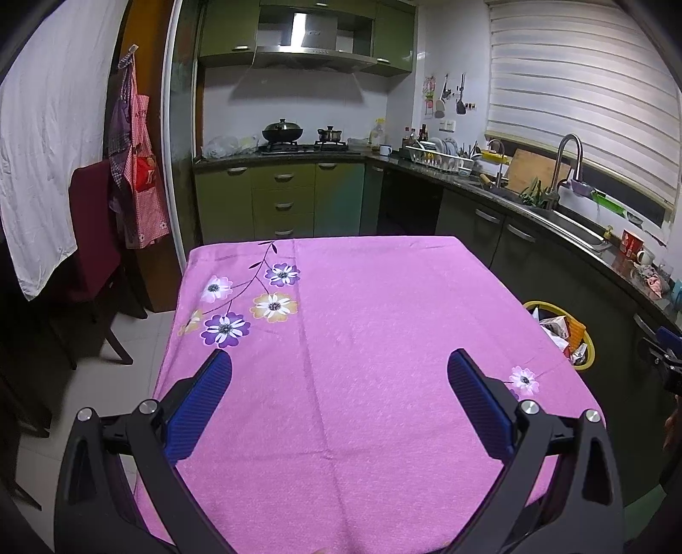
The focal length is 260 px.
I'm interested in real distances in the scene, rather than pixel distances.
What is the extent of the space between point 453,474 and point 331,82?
2.58m

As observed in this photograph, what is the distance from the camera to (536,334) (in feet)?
1.16

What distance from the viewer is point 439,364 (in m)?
0.31

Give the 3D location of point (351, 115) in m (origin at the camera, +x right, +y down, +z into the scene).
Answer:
(0.105, -1.533, 2.105)

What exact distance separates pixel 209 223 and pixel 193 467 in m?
1.85

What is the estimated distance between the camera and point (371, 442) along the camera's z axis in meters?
0.22

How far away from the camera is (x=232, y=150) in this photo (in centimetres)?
174.5

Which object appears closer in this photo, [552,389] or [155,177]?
[552,389]

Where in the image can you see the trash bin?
(590,343)

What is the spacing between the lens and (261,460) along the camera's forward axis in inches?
7.66

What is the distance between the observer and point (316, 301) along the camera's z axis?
0.41 metres

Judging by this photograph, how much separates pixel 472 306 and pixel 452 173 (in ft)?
4.33

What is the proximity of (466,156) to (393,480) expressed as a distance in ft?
6.00

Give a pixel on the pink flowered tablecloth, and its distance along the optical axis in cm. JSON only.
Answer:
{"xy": [350, 341], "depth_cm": 34.1}

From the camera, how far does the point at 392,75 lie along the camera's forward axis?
6.180 ft

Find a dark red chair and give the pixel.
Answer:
(92, 239)

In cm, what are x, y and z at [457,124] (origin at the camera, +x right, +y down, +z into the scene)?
(87.0, -114.8, 155.7)

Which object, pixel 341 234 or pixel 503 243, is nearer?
pixel 503 243

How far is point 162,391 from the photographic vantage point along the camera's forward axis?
0.786 ft

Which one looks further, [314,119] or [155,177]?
[314,119]
